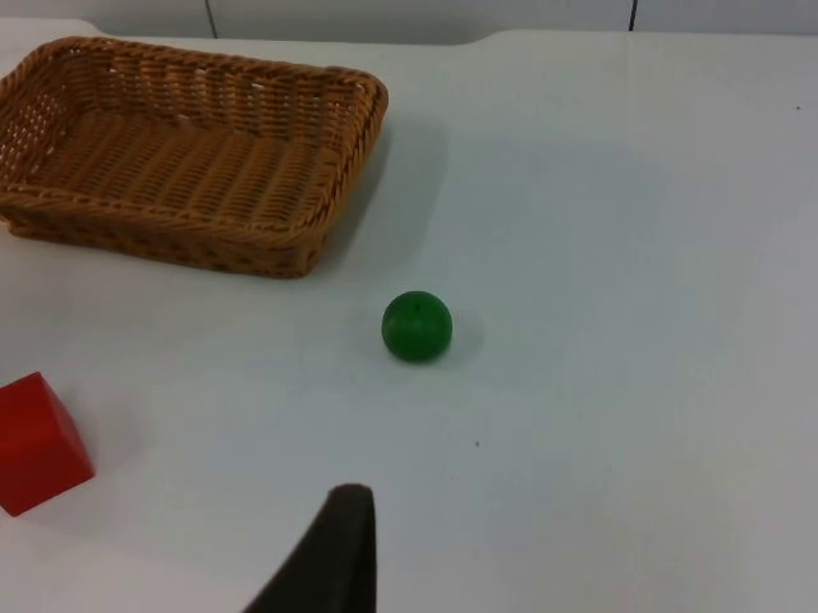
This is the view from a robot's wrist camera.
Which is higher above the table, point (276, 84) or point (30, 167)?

point (276, 84)

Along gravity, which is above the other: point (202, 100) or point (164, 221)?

point (164, 221)

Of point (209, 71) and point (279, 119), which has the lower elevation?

point (279, 119)

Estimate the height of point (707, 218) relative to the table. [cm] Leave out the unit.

0.0

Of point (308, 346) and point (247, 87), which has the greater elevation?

point (247, 87)

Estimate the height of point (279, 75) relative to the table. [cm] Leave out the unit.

5.8

